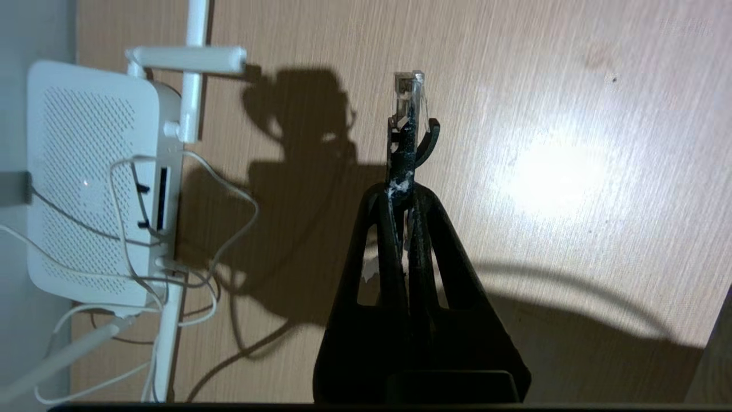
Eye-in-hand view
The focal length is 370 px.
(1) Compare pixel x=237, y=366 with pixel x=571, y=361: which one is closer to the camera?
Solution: Pixel x=571, y=361, I think.
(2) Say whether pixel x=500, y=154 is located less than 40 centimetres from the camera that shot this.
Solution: yes
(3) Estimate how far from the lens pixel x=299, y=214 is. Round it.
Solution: Estimated at 31 centimetres.
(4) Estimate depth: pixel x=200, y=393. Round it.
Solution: About 36 centimetres.
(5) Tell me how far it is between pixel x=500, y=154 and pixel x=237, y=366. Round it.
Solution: It comes to 30 centimetres.
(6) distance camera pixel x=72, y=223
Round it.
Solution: That's 31 centimetres.
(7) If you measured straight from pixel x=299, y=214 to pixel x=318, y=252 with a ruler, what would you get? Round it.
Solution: My estimate is 3 centimetres.
